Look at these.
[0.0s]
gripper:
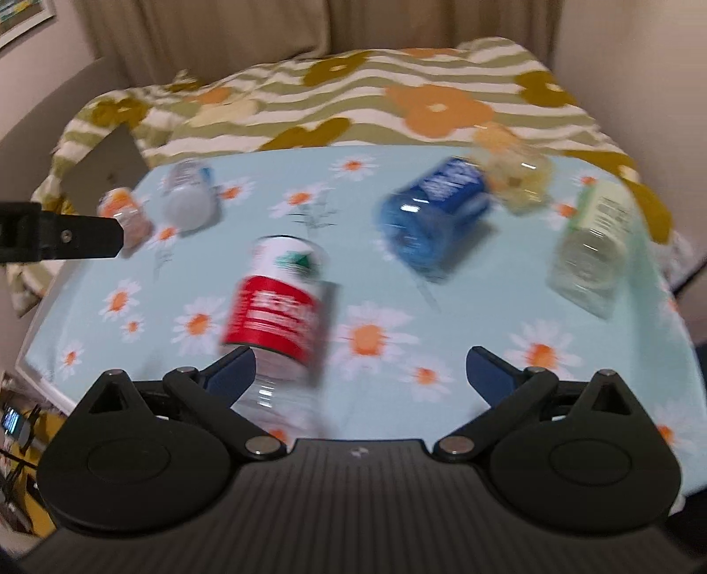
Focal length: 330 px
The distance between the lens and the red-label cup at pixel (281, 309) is 20 cm.
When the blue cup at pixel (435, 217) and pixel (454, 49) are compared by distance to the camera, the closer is the blue cup at pixel (435, 217).
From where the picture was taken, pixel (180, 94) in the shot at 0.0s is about 118 cm away.
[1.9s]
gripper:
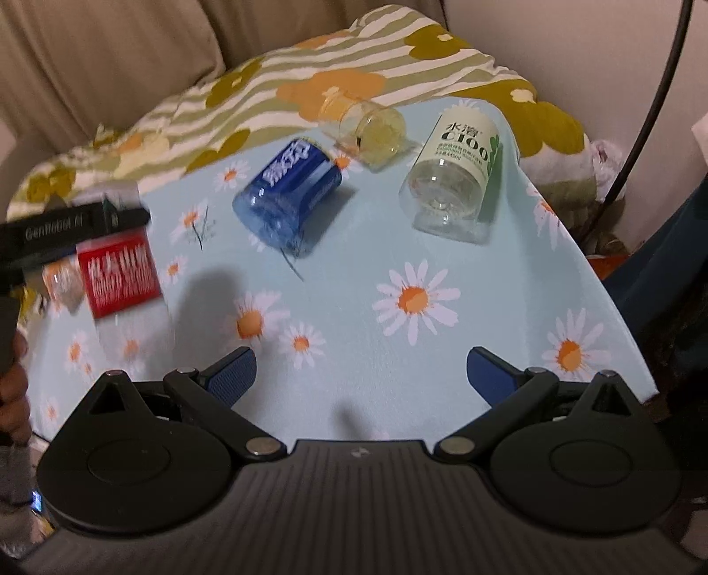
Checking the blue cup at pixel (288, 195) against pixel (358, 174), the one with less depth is the blue cup at pixel (288, 195).
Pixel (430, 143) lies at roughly 24 cm from the camera.
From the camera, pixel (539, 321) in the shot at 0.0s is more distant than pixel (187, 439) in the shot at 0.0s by 17 cm.
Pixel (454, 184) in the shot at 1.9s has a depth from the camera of 23 cm.
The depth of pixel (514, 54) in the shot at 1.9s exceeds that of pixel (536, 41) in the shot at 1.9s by 13 cm.
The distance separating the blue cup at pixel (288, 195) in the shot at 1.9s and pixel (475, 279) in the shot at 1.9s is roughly 16 cm.
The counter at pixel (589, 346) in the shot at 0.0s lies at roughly 20 cm from the camera.
